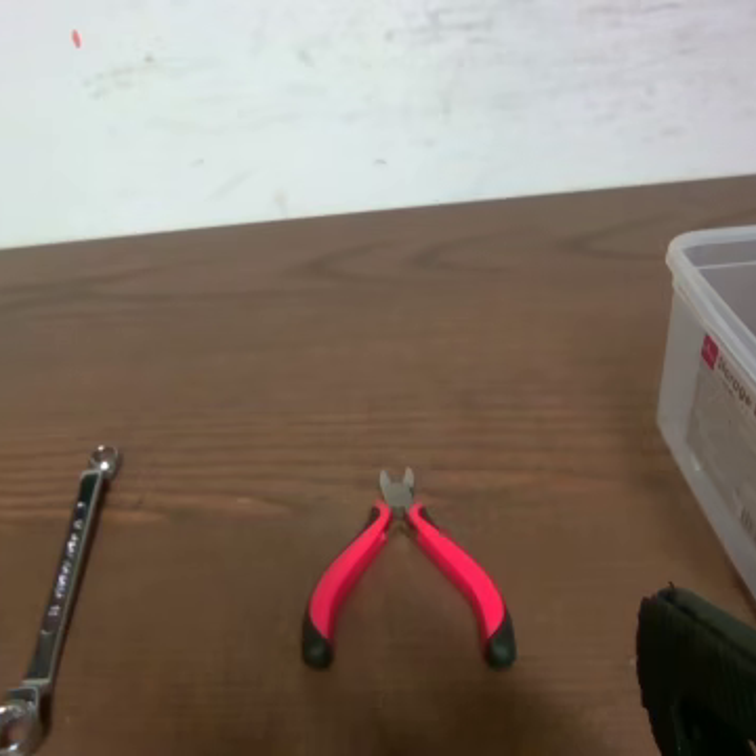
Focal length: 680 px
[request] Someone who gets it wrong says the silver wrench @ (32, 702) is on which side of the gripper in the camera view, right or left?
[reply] Right.
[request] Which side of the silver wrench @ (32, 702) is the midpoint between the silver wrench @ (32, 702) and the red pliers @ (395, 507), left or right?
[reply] Right.
